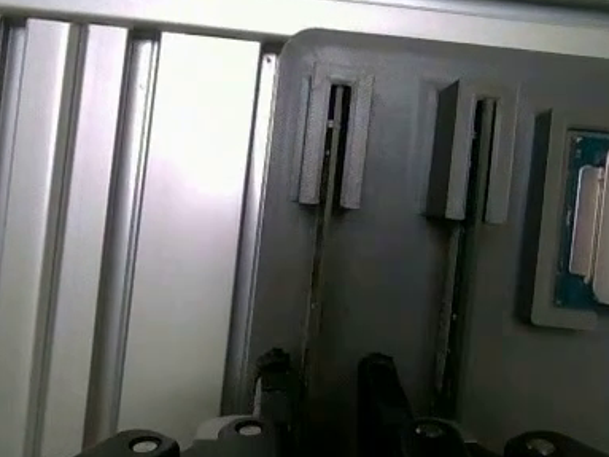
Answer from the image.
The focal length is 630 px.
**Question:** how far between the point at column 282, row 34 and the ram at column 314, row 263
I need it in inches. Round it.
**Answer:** 3

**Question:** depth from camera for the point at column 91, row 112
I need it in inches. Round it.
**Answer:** 7

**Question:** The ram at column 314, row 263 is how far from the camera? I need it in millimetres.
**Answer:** 175

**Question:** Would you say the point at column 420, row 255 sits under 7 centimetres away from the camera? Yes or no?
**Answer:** No

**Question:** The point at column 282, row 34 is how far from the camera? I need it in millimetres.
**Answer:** 182

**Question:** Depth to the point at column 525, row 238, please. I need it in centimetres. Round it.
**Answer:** 18

